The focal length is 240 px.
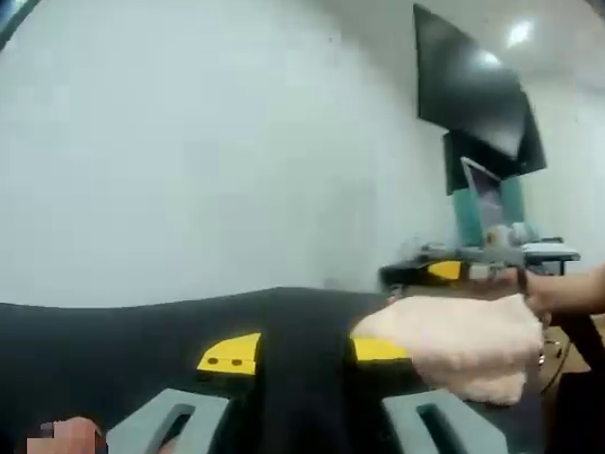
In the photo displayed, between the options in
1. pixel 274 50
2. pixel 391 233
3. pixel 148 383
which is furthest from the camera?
pixel 391 233

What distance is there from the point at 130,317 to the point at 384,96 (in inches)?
70.94

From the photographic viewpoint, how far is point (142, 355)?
0.715ft

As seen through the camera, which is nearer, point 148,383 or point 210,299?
point 148,383

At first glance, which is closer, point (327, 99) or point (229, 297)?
point (229, 297)

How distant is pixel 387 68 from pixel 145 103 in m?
1.828

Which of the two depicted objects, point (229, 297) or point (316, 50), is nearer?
point (229, 297)

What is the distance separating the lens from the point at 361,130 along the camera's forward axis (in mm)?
1195

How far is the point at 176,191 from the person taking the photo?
0.562 metres

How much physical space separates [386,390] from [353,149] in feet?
3.862

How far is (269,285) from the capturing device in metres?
0.760

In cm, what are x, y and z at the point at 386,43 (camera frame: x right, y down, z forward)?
(67.2, -151.8, 144.9)

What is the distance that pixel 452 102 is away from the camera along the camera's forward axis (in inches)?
18.52

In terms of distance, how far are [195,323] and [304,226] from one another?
573 mm

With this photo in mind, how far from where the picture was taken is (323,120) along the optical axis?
98.3 cm

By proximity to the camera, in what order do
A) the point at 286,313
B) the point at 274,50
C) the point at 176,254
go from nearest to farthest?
the point at 286,313 < the point at 176,254 < the point at 274,50

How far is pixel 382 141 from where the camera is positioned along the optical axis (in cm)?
134.4

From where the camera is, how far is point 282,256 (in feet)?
2.648

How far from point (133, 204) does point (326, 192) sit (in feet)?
2.359

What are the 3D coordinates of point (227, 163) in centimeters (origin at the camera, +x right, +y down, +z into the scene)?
(-22.4, -19.0, 67.1)

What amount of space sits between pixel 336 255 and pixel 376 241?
334mm

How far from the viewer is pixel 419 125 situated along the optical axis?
74.08 inches

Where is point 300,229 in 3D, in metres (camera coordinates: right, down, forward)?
(-0.006, 0.010, 0.871)
